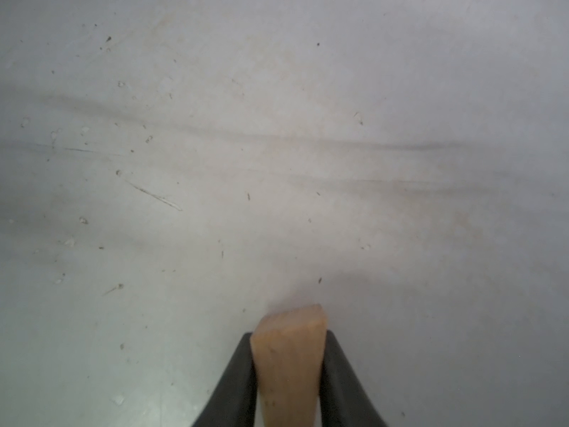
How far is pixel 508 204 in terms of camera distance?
115 mm

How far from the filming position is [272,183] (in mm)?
116

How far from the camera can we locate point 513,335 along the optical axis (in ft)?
0.342

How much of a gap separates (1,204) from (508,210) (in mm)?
243

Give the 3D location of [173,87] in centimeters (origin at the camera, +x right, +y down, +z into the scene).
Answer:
(-5.9, -6.3, 12.7)

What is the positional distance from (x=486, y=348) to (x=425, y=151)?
3.43 inches

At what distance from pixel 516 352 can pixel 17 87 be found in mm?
271

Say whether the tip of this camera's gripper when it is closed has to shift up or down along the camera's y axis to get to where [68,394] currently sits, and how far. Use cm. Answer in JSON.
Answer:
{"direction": "down", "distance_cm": 2.0}

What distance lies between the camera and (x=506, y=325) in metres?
0.105

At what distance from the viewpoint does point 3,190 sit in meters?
0.116

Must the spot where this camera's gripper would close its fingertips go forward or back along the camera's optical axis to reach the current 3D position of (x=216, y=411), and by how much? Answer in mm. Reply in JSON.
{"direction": "back", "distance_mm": 35}

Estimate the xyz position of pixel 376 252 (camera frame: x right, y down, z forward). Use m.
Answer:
(0.043, 0.017, 0.111)

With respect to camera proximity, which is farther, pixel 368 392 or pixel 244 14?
pixel 244 14

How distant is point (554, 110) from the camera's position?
0.412 feet

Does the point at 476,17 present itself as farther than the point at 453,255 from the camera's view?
Yes

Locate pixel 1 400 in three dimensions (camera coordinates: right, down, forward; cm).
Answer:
(-11.5, 7.1, 9.9)

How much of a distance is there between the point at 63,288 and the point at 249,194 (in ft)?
0.297

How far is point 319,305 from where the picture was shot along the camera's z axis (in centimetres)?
10.5

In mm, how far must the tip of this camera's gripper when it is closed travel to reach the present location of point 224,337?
28

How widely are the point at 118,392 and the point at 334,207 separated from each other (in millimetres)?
117

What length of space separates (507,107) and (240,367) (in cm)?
17.2

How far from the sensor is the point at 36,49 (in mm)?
133

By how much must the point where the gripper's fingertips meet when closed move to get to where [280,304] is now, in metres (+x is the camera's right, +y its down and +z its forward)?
(-0.003, -0.012, 0.011)

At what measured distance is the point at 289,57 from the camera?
0.431 ft

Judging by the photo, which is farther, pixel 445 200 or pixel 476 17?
pixel 476 17
